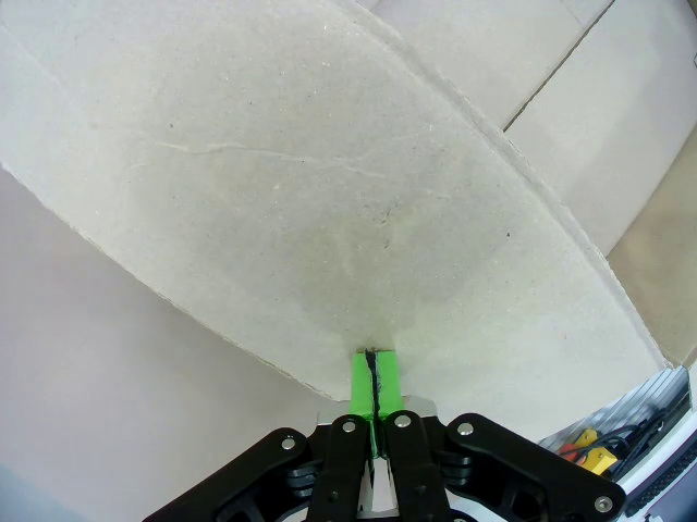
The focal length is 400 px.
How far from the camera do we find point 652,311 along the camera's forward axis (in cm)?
18.4

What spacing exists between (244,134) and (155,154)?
3.1cm

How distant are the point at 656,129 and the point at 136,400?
0.410 metres

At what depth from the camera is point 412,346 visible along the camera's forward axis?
14.8 centimetres

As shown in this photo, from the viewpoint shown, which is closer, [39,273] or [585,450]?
[39,273]

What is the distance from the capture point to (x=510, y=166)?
0.330 ft

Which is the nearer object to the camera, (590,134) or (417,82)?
(417,82)

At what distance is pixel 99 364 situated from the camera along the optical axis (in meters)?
0.222

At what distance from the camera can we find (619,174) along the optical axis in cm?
21.2

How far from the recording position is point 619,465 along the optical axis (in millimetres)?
475

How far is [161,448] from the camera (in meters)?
0.255

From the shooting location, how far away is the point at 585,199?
0.215m

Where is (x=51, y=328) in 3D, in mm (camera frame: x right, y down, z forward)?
(-196, 42, 208)

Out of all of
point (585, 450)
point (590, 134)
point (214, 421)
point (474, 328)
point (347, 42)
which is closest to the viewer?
point (347, 42)

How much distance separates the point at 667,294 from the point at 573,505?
18.5cm

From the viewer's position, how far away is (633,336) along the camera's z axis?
135 mm

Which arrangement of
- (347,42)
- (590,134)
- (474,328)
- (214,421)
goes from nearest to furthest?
(347,42) < (474,328) < (590,134) < (214,421)

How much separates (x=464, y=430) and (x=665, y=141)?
263mm

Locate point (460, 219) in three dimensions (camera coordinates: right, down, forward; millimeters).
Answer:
(33, -14, 113)

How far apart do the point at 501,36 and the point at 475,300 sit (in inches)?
5.83

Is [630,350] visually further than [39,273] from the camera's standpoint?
No

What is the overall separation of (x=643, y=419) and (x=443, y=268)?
0.763 metres

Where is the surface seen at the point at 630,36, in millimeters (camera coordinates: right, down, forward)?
(186, -151, 177)
